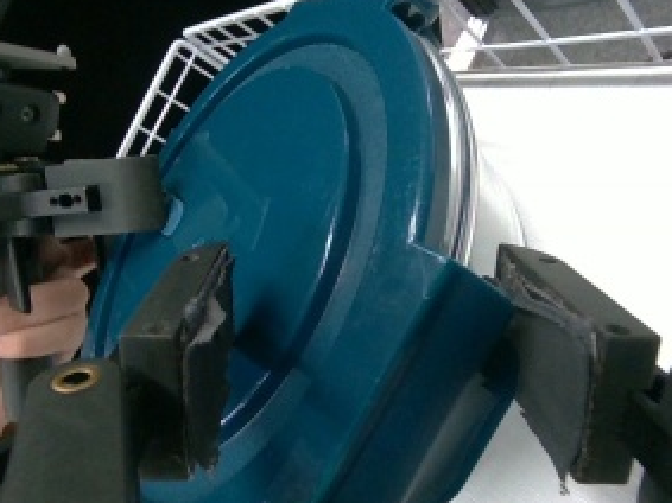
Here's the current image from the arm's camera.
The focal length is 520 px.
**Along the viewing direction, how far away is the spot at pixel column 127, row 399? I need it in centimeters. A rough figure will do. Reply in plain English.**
Measured from the camera, the spot at pixel column 127, row 399 is 6 centimeters away.

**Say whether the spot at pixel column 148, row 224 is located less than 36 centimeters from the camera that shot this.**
Yes

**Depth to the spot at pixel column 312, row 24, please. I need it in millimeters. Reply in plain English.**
Seen from the camera, the spot at pixel column 312, row 24 lies at a depth of 122 millimeters.

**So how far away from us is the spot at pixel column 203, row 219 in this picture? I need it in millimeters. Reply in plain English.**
From the viewpoint of this photo, the spot at pixel column 203, row 219 is 145 millimeters away.

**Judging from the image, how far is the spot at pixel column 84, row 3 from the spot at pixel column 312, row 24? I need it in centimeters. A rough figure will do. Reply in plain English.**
The distance separating the spot at pixel column 84, row 3 and the spot at pixel column 312, row 24 is roughly 102 centimeters.

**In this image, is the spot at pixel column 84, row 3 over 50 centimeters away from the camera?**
Yes

